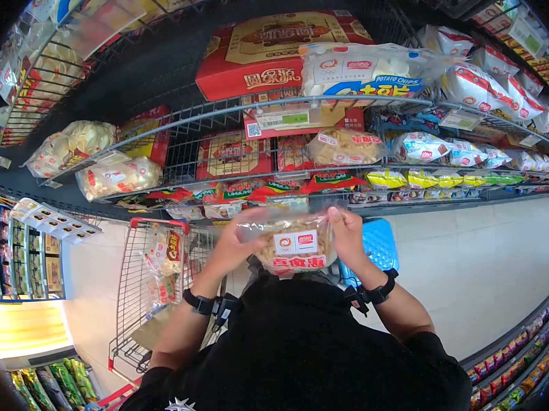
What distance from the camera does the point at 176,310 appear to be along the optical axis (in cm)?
36.1

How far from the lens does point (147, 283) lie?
938 millimetres

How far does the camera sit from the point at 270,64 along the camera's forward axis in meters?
0.335

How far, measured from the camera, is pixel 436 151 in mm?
447

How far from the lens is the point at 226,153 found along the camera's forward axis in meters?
1.039

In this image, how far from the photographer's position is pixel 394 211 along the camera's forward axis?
1.160 metres

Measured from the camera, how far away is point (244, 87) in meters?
0.390

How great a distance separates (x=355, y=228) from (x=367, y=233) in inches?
26.16

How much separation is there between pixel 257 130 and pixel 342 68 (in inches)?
18.25

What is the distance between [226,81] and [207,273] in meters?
0.378

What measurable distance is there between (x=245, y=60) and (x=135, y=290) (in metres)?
1.157

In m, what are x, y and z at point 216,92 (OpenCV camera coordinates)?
(-0.126, -0.243, 0.394)

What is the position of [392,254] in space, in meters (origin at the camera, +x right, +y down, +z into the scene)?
(0.577, 0.238, 0.900)

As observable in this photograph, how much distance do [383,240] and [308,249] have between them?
706 millimetres

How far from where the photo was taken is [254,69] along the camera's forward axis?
0.345 meters

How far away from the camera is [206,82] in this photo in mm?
363

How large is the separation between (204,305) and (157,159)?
2.053ft

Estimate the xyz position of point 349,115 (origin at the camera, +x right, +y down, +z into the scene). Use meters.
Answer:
(0.237, -0.285, 0.595)
